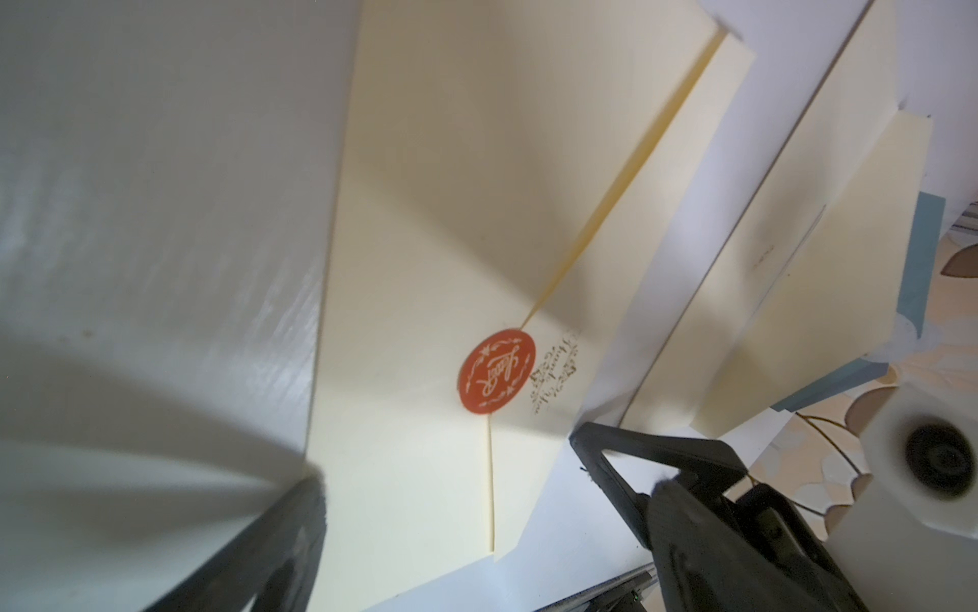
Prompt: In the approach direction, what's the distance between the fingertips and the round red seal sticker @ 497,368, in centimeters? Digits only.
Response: 3.1

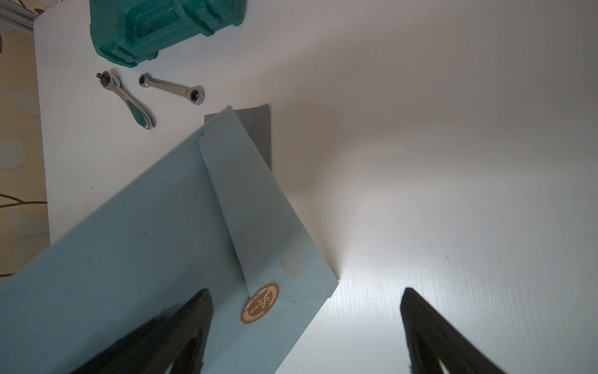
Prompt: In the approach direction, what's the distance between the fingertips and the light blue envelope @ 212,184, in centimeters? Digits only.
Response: 2.0

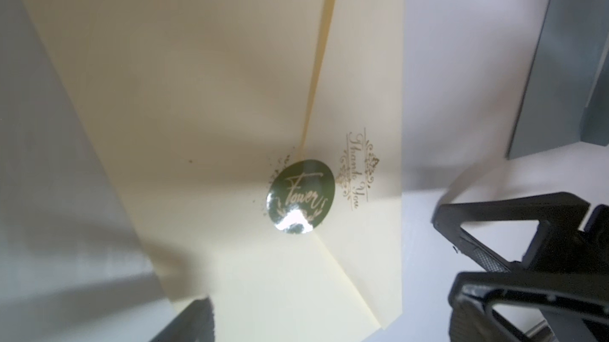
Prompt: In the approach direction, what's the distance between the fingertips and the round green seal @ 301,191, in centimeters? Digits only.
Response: 3.5

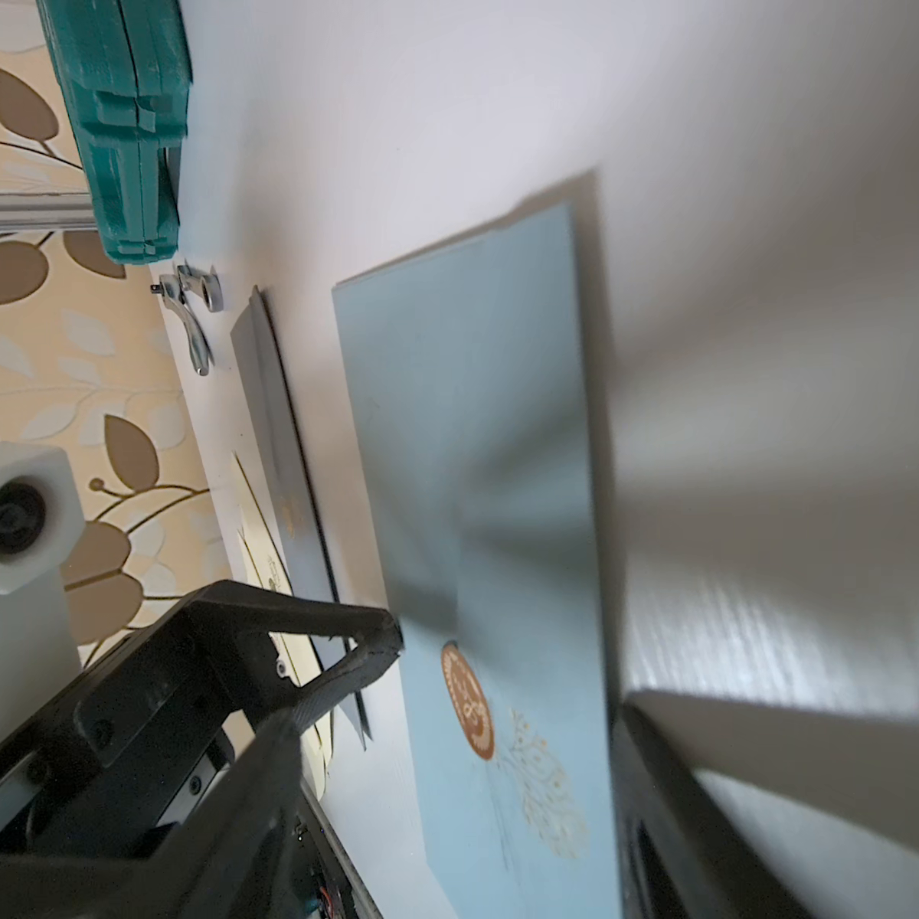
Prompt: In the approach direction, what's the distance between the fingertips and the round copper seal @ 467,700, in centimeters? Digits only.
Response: 4.1

